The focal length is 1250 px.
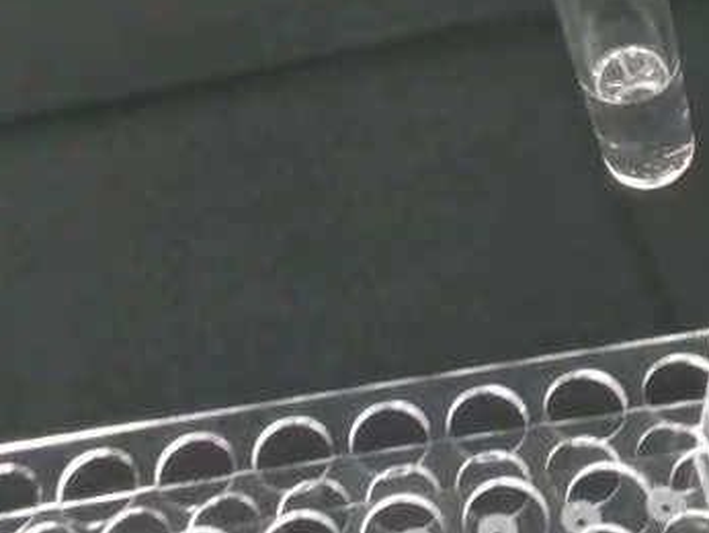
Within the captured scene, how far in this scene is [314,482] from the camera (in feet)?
1.212

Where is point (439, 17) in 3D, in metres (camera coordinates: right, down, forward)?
(0.032, -0.093, 0.464)

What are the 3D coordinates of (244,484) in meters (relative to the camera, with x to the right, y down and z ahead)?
(-0.032, 0.064, 0.373)

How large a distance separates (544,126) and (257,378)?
5.13 inches

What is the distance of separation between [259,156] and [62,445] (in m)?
0.122

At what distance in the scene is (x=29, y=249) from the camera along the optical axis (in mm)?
436

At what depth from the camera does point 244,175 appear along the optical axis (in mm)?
441

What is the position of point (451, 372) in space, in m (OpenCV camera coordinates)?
(0.030, 0.032, 0.382)

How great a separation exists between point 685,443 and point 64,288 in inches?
8.16

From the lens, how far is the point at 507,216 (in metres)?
0.406

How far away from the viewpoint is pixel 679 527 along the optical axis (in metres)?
0.348

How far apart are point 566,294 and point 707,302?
4.2 cm

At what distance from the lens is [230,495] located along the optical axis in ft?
1.215

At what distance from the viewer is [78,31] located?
49.2 centimetres

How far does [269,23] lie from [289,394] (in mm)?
162

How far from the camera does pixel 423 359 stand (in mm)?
386

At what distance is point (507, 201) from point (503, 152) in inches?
0.82

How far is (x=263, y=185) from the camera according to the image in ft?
1.432
